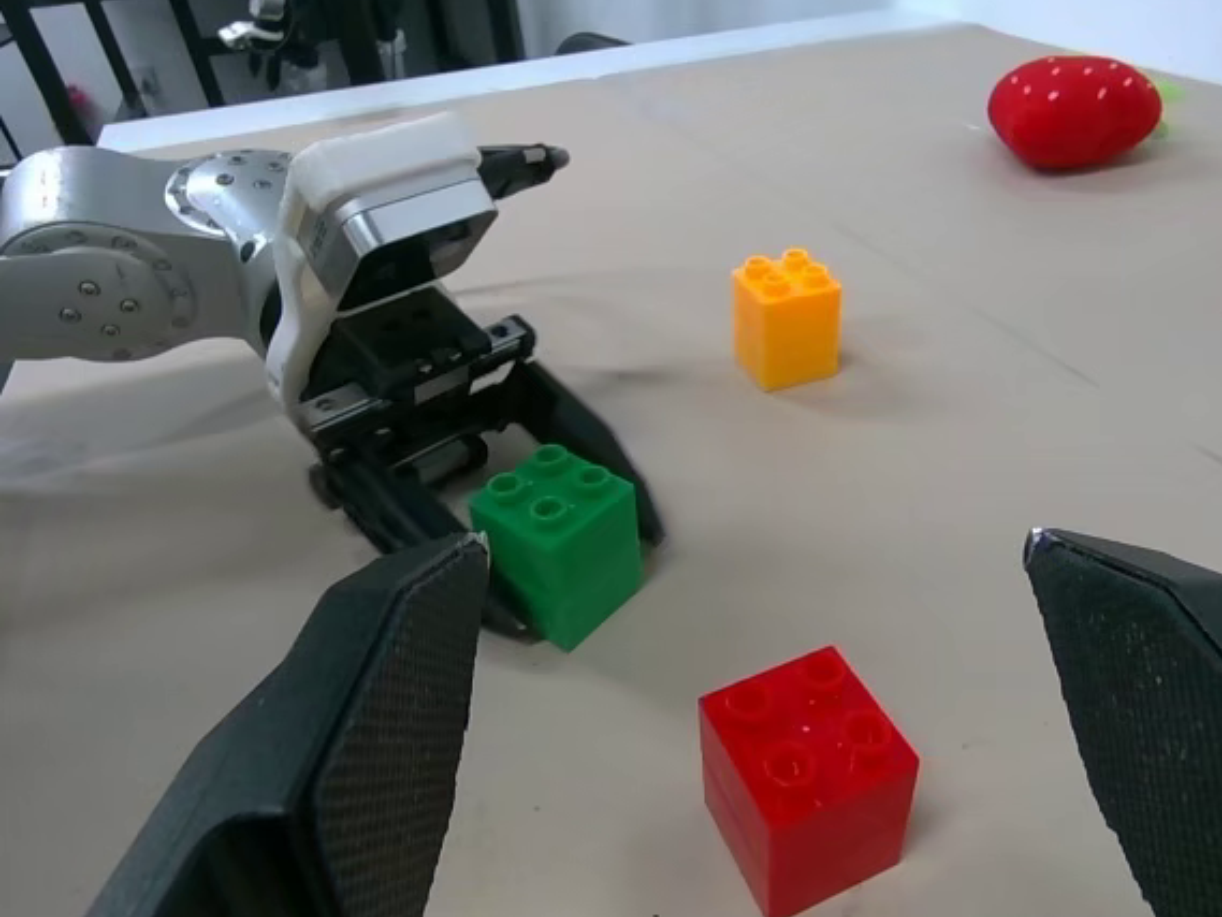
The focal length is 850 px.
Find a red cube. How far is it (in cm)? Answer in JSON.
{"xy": [808, 778], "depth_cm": 14.8}
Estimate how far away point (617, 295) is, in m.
0.377
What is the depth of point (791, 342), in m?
0.305
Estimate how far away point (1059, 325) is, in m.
0.343
